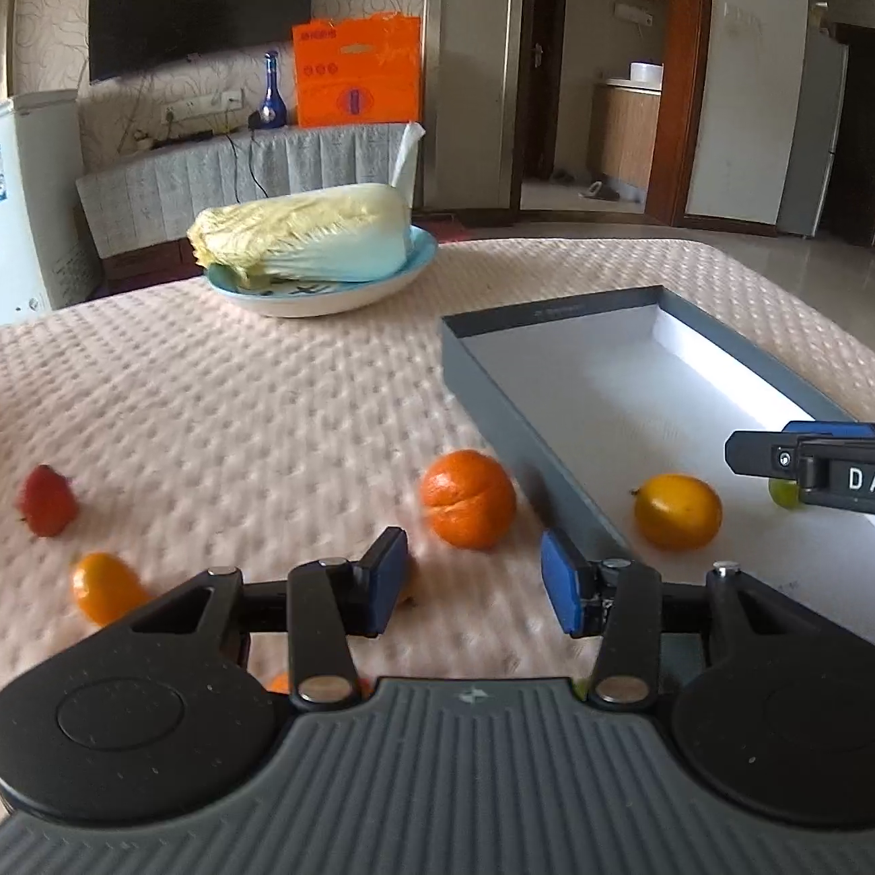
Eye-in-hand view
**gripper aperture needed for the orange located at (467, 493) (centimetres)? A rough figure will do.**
4

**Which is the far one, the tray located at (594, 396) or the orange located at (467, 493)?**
tray

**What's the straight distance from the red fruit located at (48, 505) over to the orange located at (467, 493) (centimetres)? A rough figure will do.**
21

